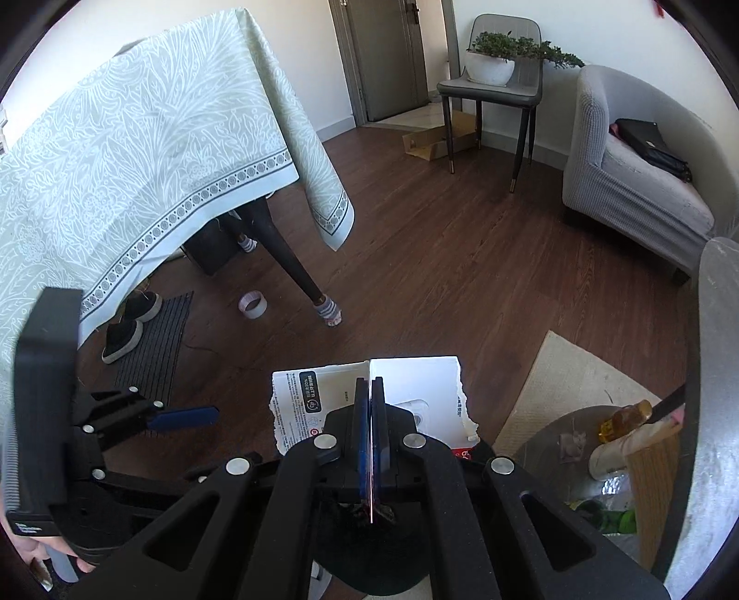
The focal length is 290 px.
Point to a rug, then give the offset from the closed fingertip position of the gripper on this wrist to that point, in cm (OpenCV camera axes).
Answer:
(578,384), offset (49.2, 13.5, 38.8)

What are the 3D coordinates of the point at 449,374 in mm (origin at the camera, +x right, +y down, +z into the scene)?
(40, 31, 133)

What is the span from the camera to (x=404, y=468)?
7.3cm

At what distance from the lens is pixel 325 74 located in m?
1.404

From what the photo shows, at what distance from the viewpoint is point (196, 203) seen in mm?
302

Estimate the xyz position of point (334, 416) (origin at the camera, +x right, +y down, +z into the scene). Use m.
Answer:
(-0.013, 0.040, 0.101)

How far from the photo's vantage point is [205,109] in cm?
23.1

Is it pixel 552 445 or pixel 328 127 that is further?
pixel 328 127

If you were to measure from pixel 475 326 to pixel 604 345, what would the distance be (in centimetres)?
38.4

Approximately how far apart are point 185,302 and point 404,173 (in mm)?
1092

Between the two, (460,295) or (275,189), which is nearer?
(275,189)

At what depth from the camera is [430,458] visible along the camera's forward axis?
0.234 feet

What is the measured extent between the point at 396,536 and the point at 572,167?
109.6cm

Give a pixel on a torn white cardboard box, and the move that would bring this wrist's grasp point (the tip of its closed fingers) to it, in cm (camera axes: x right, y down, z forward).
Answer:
[416,384], offset (2.2, -0.2, 0.2)

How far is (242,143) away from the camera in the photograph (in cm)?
28.2

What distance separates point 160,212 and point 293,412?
307 mm

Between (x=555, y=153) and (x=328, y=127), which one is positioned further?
(x=328, y=127)

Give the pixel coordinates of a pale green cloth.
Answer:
(138, 137)

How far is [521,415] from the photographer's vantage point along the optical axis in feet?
1.685

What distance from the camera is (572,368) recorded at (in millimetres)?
544
